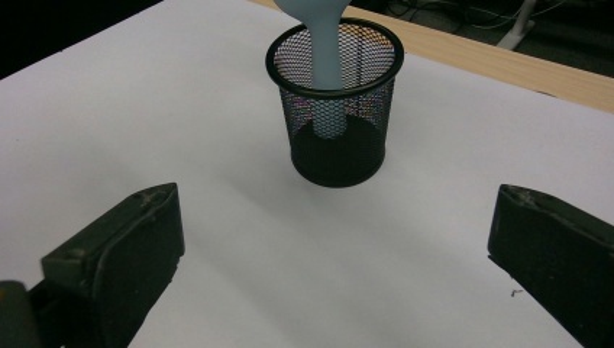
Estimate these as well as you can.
Assess if the point at (x=310, y=86) is at a larger distance from the camera than the point at (x=94, y=126).
a. No
b. Yes
a
distance camera the cup at pixel (x=333, y=145)
a. 354 mm
b. 221 mm
c. 567 mm
d. 138 mm
b
Tell me the distance from the viewpoint to the point at (x=174, y=131).
a. 454 mm
b. 318 mm
b
Please determine whether the point at (x=58, y=135) is closer to the camera than the point at (x=469, y=205).
a. No
b. Yes
a
camera to the point at (x=472, y=312) distance pls
a. 192 mm
b. 54 mm
c. 126 mm
d. 83 mm
a
Please report the distance between the lens and the point at (x=533, y=168).
a. 169 mm
b. 250 mm
b
Judging from the image, how far is the point at (x=58, y=135) from the point at (x=310, y=86)?
a. 279 mm
b. 176 mm
c. 442 mm
a
Tell me the distance between the point at (x=472, y=312) and the cup at pixel (x=333, y=145).
a. 211 mm
b. 137 mm
b
